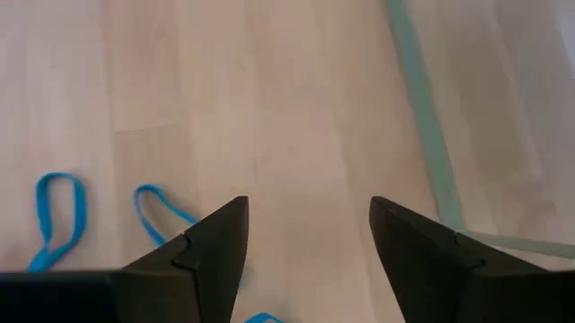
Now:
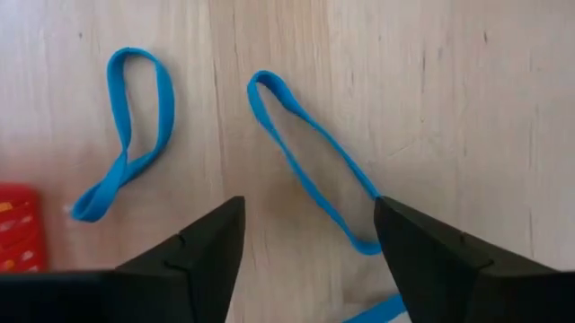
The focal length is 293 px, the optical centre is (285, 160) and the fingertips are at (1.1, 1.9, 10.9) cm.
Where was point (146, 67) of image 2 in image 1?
[67, 185]
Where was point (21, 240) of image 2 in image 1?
out of view
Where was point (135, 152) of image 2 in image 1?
[54, 244]
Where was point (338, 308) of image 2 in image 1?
out of view
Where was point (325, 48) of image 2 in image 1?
[193, 171]
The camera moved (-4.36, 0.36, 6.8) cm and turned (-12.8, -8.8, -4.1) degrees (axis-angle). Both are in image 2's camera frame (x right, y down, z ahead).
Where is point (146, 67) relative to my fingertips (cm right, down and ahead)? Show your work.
In image 1: (67, 185)
Lens distortion: small
Corrected for the turn = (67, 185) rotated by (12.8, 8.8, 4.1) degrees = (129, 107)
Parallax in y = 107 - 67 = 40 px
Pixels from centre = 107 - 160 = -53 px
Depth = (focal length * move down - pixels from centre * move ahead) / parallax = (293 * 0.36 - (-53) * 6.8) / 40 = (105.48 - (-360.4)) / 40 = 465.88 / 40 = 11.6 cm
Right of the camera = (x - centre x) * depth / focal length = (146 - 285) * 11.6 / 293 = -5.5 cm
Down from the camera = (y - centre y) * depth / focal length = (67 - 160) * 11.6 / 293 = -3.7 cm
From the fingertips = (right, down, depth) - fingertips = (-5.5, -3.7, 11.6) - (1.1, 1.9, 10.9) = (-6.6, -5.6, 0.7) cm
Between the fingers? no
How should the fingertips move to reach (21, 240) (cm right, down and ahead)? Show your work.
In image 1: out of view, so can't triangulate
Estimated depth ~ 11.1 cm
Right of the camera ~ -10.2 cm
Down from the camera ~ 3.1 cm
From the fingertips = (right, down, depth) - fingertips = (-10.2, 3.1, 11.1) - (1.1, 1.9, 10.9) = (-11.3, 1.2, 0.2) cm
Between the fingers? no
